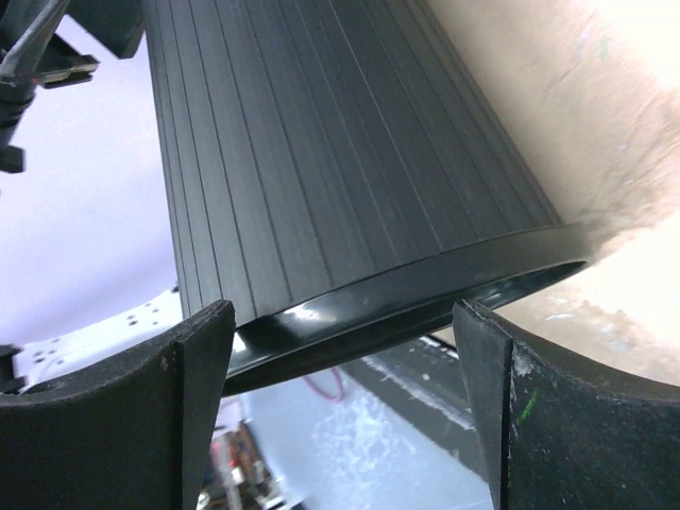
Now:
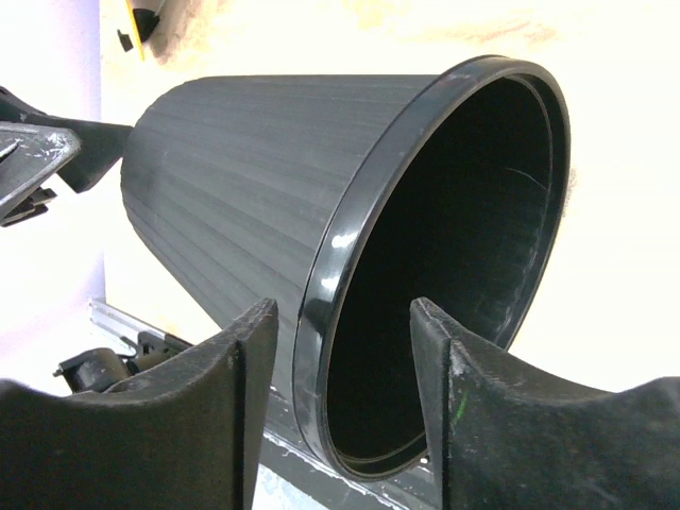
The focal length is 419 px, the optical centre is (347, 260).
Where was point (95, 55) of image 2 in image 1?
out of view
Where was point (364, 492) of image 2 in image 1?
[466, 426]
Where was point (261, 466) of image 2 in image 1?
[362, 389]
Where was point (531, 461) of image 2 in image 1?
on the gripper
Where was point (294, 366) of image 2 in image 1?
moved
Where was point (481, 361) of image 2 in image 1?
on the gripper
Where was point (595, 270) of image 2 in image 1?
out of view
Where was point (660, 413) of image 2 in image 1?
on the gripper
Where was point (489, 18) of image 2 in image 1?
out of view
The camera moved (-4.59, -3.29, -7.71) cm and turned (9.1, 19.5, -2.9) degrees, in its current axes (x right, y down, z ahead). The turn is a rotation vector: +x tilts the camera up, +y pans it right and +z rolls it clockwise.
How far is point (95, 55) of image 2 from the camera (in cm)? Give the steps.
Same point in image 1: out of view, so can't triangulate
Depth by eye ≈ 72.0 cm
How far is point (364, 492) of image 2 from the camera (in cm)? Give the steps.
Same point in image 1: (466, 426)
Lens distortion: small
Without the rotation = (466, 426) rotated by (-9.1, -19.5, 2.9) degrees = (313, 504)
Shift in x = 313 - 364 = -51 px
Pixels from centre = 313 - 347 = -34 px
Depth = (focal length · move right - pixels from centre · move ahead) / shift = (419 · (-4.59) - (-34) · (-7.71)) / (-51) = (-1923.21 - 262.14) / (-51) = -2185.35 / (-51) = 42.9 cm
